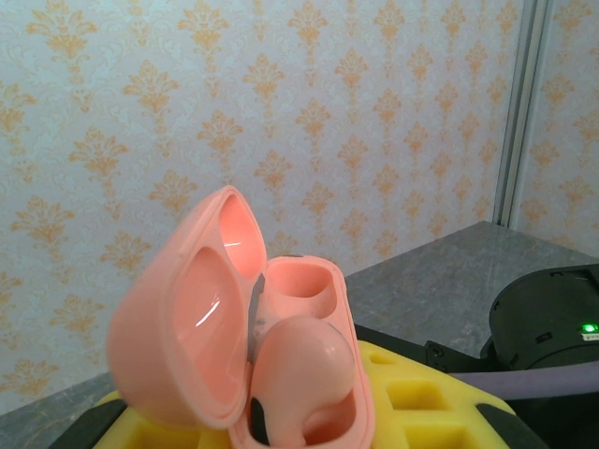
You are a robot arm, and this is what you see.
### Let me check the distance from the spot at pixel [152, 188] to the spot at pixel [59, 139]. (in millimetres) Leave out the unit.
108

### Quick one: depth of the spot at pixel [293, 36]? (in millimetres) Leave out the unit.
481

### Could you figure out which of the spot at pixel [577, 380] and the spot at pixel [562, 197] is farther away?
spot at pixel [562, 197]

### Could you check which is nearer to the camera, the spot at pixel [266, 286] or the spot at pixel [152, 188]?
spot at pixel [266, 286]

### How far away does the spot at pixel [345, 38] sit from the point where this was shot? (in millimetres) Leave out the unit.
520

### Tell me how far into the scene the spot at pixel [59, 139] sits, measured from the camera. (in millimetres) Leave out the unit.
387

### What's the straight distance from the spot at pixel [345, 38] over to the spot at pixel [293, 36]? (in millimetres) Leave out the unit.
86

